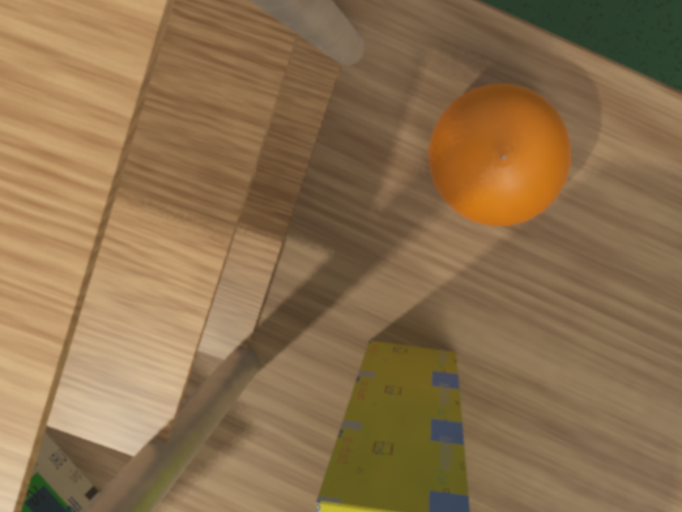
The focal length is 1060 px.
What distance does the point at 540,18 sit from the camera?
4.806ft

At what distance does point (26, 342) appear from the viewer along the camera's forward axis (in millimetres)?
252

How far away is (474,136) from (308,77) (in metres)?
0.12

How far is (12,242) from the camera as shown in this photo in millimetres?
250

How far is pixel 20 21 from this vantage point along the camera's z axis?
0.24 m

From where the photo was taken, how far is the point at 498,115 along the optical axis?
56.3cm

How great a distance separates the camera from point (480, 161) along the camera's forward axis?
563 millimetres

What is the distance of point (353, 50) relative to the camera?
1.881 ft

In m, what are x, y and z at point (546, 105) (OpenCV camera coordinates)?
(0.112, -0.082, 0.576)

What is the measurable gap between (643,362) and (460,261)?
127 millimetres

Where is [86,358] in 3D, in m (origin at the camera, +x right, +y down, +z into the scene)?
(-0.109, 0.044, 0.457)

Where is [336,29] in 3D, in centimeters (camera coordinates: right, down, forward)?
(-0.2, -10.0, 46.9)

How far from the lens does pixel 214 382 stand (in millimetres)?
569

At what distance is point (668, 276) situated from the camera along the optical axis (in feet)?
2.07
